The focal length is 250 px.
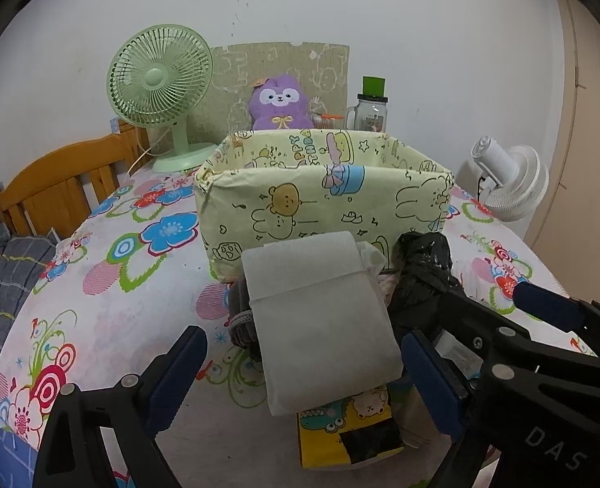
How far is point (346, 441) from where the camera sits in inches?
3.56

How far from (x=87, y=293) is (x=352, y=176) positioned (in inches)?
11.23

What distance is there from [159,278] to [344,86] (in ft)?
2.124

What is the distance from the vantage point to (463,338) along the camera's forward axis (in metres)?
0.088

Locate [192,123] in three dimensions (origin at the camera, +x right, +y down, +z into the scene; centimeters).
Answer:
(-29.7, -33.5, 59.5)

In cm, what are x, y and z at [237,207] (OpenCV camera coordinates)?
(-4.2, -2.5, 16.6)

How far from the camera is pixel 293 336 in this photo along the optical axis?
4.33 inches

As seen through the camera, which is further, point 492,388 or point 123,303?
point 123,303

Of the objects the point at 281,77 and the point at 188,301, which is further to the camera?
the point at 281,77

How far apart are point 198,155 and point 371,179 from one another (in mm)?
466

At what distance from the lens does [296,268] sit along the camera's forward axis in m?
0.131

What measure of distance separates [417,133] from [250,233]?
72.7cm

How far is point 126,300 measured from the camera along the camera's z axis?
19.5 cm

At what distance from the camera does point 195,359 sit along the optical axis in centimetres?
9.1

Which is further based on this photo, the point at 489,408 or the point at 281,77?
the point at 281,77

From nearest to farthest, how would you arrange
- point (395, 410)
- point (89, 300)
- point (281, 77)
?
point (395, 410) < point (89, 300) < point (281, 77)

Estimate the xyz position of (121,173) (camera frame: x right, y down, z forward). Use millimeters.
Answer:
(-552, -228, 620)

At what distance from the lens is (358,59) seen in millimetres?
542

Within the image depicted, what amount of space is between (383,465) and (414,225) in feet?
0.576

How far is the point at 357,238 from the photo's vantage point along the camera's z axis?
193mm

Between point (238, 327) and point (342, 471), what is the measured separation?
106 millimetres

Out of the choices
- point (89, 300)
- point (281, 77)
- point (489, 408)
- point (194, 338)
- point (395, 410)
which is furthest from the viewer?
point (281, 77)

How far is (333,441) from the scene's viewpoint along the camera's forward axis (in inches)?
3.57
